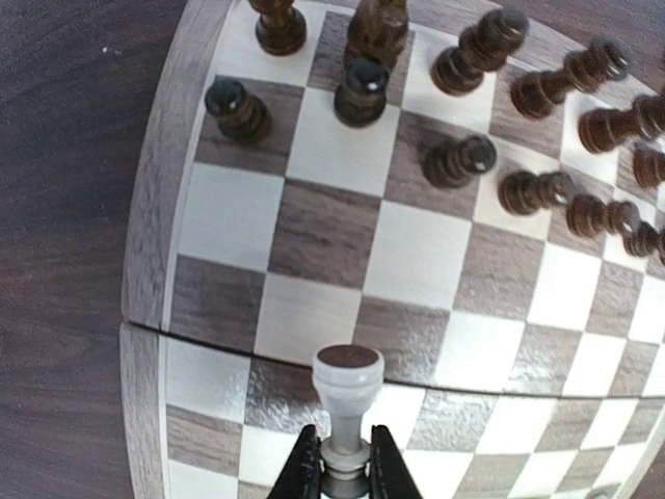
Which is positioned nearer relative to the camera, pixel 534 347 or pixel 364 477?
pixel 364 477

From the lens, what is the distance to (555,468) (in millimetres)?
126

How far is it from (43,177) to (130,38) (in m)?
0.077

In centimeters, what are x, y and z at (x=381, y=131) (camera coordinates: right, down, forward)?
(1.2, -4.0, 10.3)

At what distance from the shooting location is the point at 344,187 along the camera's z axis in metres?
0.105

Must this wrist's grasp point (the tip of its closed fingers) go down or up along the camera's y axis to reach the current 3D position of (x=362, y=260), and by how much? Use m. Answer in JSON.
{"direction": "up", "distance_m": 0.053}

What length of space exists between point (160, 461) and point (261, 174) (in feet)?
0.403

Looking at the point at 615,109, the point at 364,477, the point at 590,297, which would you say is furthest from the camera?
the point at 590,297

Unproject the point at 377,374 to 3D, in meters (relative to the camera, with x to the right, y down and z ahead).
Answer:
(0.008, 0.027, 0.078)

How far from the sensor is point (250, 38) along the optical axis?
0.097 m

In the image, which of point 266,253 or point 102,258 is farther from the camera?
point 102,258

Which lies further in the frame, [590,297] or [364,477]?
[590,297]

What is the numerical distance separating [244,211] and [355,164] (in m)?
0.037

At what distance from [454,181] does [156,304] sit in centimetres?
10.3

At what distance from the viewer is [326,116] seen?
0.102 m

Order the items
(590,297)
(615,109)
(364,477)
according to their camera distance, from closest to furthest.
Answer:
(364,477) < (615,109) < (590,297)

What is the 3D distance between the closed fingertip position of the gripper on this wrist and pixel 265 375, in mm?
36

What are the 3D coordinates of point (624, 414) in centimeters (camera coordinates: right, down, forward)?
(14.1, 7.7, 12.4)

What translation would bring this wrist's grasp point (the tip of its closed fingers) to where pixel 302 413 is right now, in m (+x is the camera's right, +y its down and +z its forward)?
(-0.015, 0.001, 0.022)

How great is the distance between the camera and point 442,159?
9.2 centimetres

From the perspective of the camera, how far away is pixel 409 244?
0.108 m

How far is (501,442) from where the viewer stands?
0.121 metres

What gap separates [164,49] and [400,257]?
13.0 centimetres

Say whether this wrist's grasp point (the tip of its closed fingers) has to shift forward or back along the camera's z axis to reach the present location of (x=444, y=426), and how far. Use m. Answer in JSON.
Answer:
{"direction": "forward", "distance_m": 0.025}

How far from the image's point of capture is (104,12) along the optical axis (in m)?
0.113

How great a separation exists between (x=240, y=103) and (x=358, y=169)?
0.042m

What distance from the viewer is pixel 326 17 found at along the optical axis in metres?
0.097
